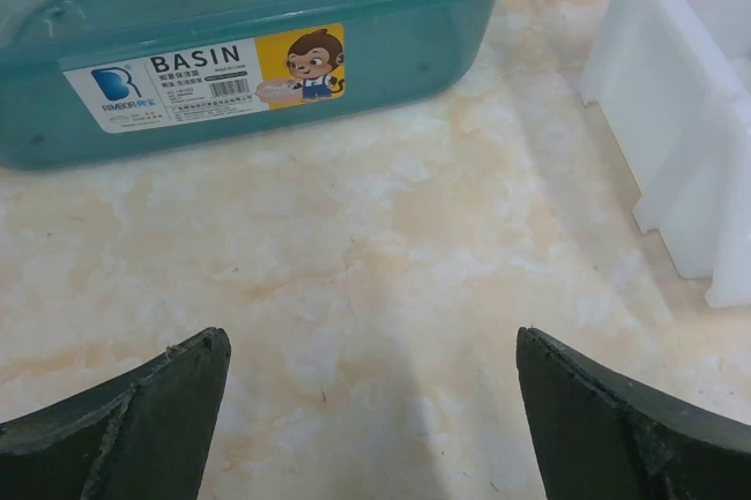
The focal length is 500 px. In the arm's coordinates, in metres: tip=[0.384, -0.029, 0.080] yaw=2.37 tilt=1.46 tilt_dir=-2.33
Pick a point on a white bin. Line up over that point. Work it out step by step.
White bin: at (716, 77)
Where the gripper would land: (381, 411)
Gap right in the image ≈ 0.128 m
Gap up in the image ≈ 0.094 m
Image right, in the arm's axes = (cos(yaw), sin(yaw)) = (cos(2.37), sin(2.37)) = (-0.717, 0.697)
Image up, in the arm's axes = (-sin(yaw), cos(yaw)) = (-0.697, -0.717)
Move = gap right × image right + gap up × image up = 0.128 × (-0.717, 0.697) + 0.094 × (-0.697, -0.717) = (-0.157, 0.022) m
Target = tip + move = (0.384, -0.029) + (-0.157, 0.022) = (0.227, -0.007) m
Length of the move = √((-0.157)² + 0.022²) = 0.159 m
Lined up already (within 0.02 m)? 0.159 ≥ 0.02, so no
